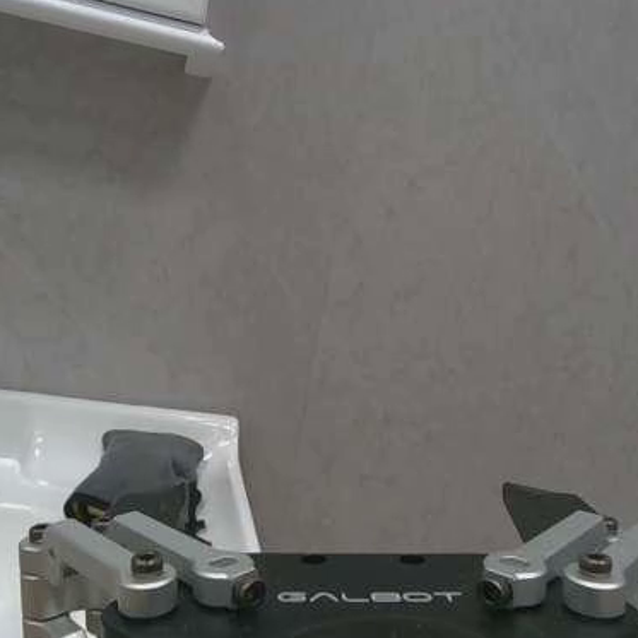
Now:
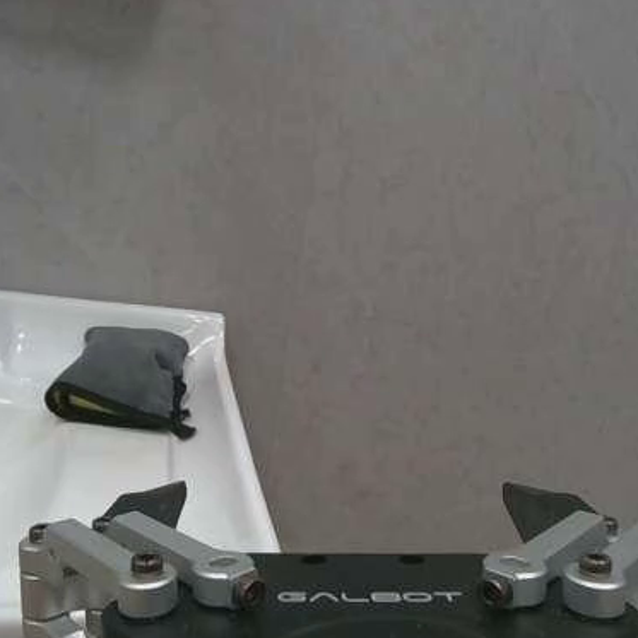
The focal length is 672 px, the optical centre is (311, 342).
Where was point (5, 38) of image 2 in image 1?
[43, 158]
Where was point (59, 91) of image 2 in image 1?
[89, 206]
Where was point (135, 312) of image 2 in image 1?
[152, 415]
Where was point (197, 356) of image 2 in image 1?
[211, 460]
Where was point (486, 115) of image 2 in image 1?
[494, 231]
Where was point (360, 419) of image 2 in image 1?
[368, 520]
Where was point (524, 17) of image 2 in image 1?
[529, 142]
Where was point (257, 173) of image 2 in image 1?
[274, 283]
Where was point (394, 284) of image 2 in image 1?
[404, 389]
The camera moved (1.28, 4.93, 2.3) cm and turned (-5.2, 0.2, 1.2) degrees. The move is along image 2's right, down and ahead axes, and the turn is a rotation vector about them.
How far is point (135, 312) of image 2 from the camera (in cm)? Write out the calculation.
In image 1: (152, 415)
Lens distortion: small
Without the rotation = (152, 415) rotated by (5.2, -0.2, -1.2) degrees = (151, 357)
Shift in y = 357 − 312 = 45 px
Pixels from centre = 357 − 342 = 15 px
Depth = (focal length × move down − pixels from centre × move ahead) / shift = (672 × 4.93 − 15 × 2.3) / 45 = (3312.96 − 34.5) / 45 = 3278.46 / 45 = 72.9 cm
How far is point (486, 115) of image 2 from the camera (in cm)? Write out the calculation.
In image 1: (494, 231)
Lens distortion: small
Without the rotation = (494, 231) rotated by (5.2, -0.2, -1.2) degrees = (492, 163)
Shift in y = 163 − 115 = 48 px
Pixels from centre = 163 − 342 = -179 px
Depth = (focal length × move down − pixels from centre × move ahead) / shift = (672 × 4.93 − (-179) × 2.3) / 48 = (3312.96 − (-411.7)) / 48 = 3724.66 / 48 = 77.6 cm
